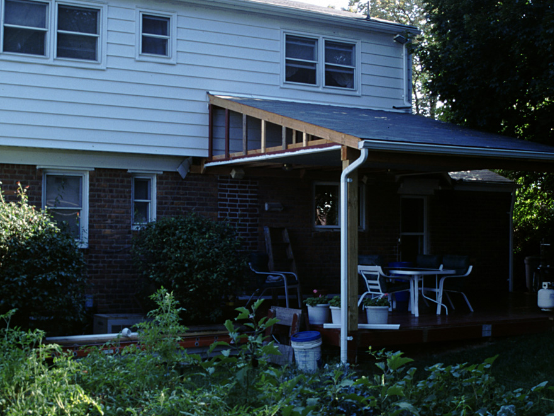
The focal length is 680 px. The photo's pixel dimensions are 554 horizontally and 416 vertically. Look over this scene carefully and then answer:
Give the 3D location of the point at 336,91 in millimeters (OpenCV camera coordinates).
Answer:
(1132, -2234, 12977)

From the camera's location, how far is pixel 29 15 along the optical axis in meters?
10.3

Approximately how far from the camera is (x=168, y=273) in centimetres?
936

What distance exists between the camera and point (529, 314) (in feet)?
35.1

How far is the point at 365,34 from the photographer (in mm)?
13346

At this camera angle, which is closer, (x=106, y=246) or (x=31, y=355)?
(x=31, y=355)

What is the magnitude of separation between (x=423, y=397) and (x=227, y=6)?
28.6ft

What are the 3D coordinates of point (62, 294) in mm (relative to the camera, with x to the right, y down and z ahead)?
(-2572, 1033, 7998)

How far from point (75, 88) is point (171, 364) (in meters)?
6.83

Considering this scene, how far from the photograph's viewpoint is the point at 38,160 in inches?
409

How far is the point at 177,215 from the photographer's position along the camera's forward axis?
433 inches

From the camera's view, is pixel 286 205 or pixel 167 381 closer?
pixel 167 381

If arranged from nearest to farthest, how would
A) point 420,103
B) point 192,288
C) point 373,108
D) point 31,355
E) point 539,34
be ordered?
1. point 31,355
2. point 192,288
3. point 539,34
4. point 373,108
5. point 420,103

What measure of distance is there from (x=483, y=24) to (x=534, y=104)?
1.71 meters

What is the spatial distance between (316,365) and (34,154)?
548 centimetres

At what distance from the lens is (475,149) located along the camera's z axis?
29.5ft

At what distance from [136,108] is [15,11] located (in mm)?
2379

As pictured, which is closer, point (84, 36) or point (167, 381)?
point (167, 381)

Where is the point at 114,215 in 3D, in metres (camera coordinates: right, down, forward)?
(-2.66, 0.12, 10.91)

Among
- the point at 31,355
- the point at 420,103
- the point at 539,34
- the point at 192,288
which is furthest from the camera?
the point at 420,103

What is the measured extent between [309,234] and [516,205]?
357 inches

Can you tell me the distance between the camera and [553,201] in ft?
61.7

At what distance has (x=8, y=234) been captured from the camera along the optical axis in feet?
25.1
